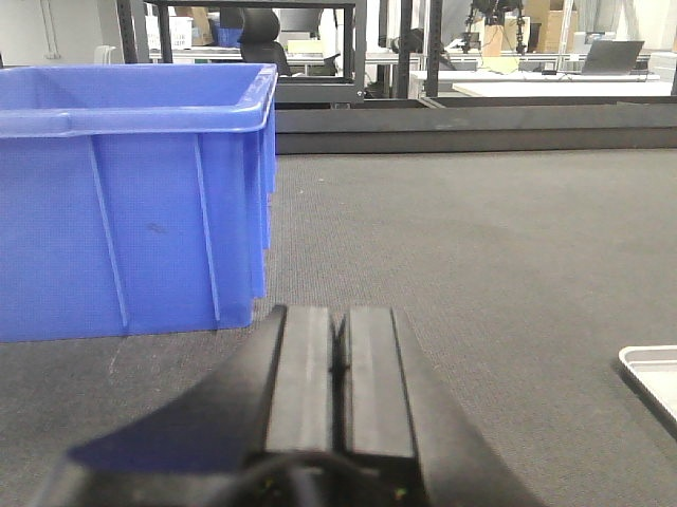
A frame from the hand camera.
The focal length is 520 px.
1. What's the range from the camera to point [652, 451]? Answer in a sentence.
Seen from the camera, point [652, 451] lies at a depth of 28.9 cm.
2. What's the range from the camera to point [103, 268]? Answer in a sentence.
Seen from the camera, point [103, 268] lies at a depth of 36.6 cm.
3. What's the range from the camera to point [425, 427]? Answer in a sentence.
Seen from the camera, point [425, 427] lies at a depth of 7.6 cm.
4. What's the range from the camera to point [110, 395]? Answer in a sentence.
Seen from the camera, point [110, 395] lies at a depth of 32.7 cm.
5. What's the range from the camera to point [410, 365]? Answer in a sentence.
Seen from the camera, point [410, 365] lies at a depth of 9.3 cm.
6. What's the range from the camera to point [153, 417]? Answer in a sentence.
Seen from the camera, point [153, 417] lies at a depth of 7.4 cm.
